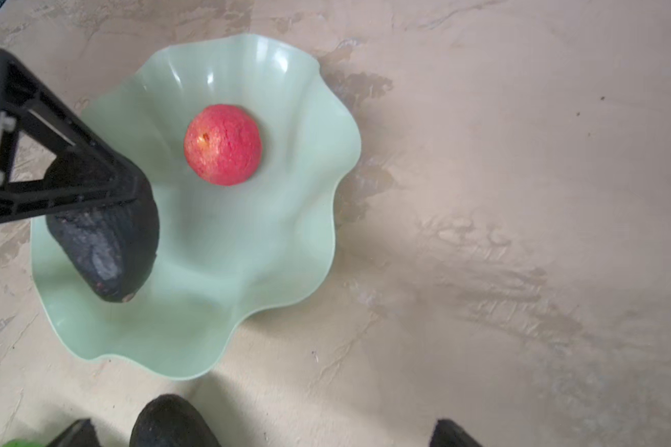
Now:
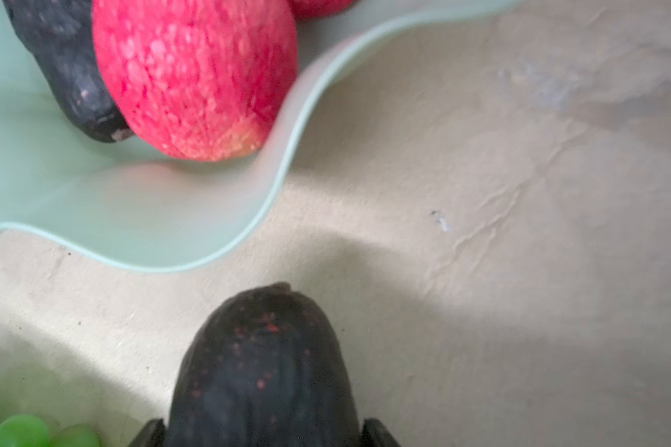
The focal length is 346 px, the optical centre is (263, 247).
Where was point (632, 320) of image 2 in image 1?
[392, 411]
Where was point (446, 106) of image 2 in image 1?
[320, 297]
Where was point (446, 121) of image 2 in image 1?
[320, 305]
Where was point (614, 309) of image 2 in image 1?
[385, 406]
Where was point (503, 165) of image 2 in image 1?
[344, 331]
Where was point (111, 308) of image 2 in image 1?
[135, 397]
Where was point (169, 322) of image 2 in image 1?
hidden
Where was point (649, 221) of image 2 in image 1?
[400, 364]
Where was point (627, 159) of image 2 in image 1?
[392, 334]
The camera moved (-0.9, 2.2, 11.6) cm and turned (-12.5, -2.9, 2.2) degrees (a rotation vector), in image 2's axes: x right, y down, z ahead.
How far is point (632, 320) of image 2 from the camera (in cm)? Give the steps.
Match in image 1: (392, 411)
Lens distortion: small, but non-square pixels can throw off triangulation
Depth ≈ 8.8 cm
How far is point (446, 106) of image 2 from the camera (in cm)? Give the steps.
Match in image 1: (320, 297)
Lens distortion: small, but non-square pixels can throw off triangulation
Depth ≈ 11.2 cm
